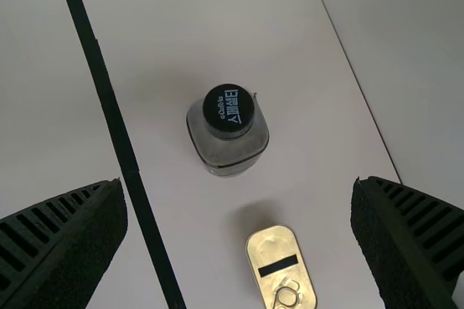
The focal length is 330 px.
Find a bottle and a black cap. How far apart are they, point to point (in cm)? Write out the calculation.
Bottle: at (227, 128), depth ≈ 24.1 cm
Black cap: at (227, 105), depth ≈ 24.4 cm
Difference in the image plane ≈ 1.7 cm
Depth difference = 24.4 - 24.1 = 0.3 cm
Straight-line distance = sqrt(difference in the image plane^2 + depth difference^2) = sqrt(1.7^2 + 0.3^2) = 1.7 cm
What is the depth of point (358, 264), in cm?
40.0
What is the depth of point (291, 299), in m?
0.34
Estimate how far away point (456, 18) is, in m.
0.27
